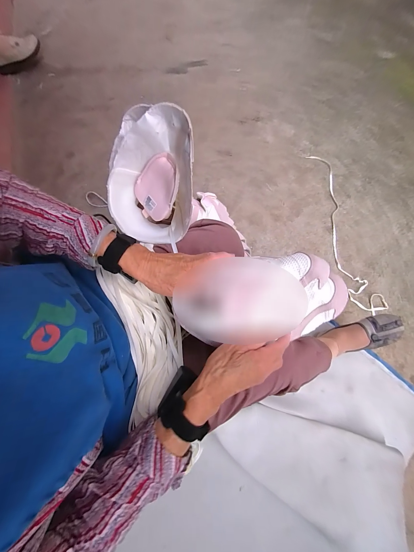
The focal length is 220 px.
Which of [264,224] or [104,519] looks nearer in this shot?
[104,519]

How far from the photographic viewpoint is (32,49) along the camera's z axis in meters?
1.077

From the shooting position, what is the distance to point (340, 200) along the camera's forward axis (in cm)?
87.7

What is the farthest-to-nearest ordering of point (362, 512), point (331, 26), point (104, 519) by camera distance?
point (331, 26), point (362, 512), point (104, 519)

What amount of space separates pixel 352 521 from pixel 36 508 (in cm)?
78.6

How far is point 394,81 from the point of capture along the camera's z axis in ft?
3.336

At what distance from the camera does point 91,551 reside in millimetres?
209

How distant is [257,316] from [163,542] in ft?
2.670

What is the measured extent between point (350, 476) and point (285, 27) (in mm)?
1920

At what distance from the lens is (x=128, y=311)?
14.60 inches

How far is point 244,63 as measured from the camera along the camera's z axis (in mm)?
1099

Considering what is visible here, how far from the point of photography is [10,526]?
144 mm

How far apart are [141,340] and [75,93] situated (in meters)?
1.306

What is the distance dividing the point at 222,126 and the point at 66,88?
779mm

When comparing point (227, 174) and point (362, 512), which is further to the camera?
point (227, 174)

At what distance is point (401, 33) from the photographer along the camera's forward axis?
1.081 meters

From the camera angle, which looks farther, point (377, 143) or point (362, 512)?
point (377, 143)

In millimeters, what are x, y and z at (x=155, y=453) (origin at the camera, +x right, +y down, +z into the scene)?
(-57, 199, 242)

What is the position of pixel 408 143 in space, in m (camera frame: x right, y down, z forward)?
(0.877, -0.580, 0.946)

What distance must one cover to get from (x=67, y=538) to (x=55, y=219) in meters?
0.330

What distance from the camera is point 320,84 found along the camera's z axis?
1.032m

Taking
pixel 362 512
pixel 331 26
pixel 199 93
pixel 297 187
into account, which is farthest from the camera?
pixel 331 26

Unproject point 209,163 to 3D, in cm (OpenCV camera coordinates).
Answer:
(1.0, -48.3, 92.9)
